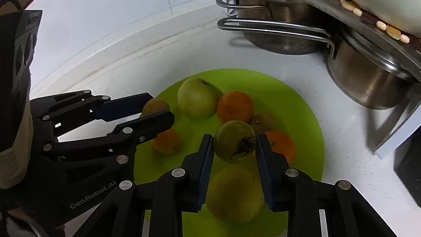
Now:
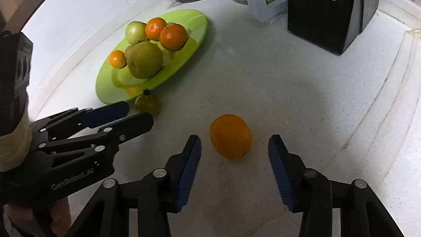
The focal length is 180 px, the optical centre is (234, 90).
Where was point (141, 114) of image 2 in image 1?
moved
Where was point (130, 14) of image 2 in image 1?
[171, 28]
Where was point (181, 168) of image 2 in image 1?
on the gripper
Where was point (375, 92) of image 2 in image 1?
out of view
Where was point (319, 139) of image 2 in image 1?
out of view
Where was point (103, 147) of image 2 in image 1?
on the gripper
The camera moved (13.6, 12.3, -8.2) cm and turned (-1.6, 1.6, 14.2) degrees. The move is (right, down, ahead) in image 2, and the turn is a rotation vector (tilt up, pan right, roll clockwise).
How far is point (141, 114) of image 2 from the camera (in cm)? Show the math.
Match in image 1: it moved, so can't triangulate
Depth by eye ≈ 14.5 cm
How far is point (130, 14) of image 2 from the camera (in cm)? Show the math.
Match in image 1: (171, 28)
Lens distortion: too large to triangulate
Depth by eye ≈ 44.1 cm
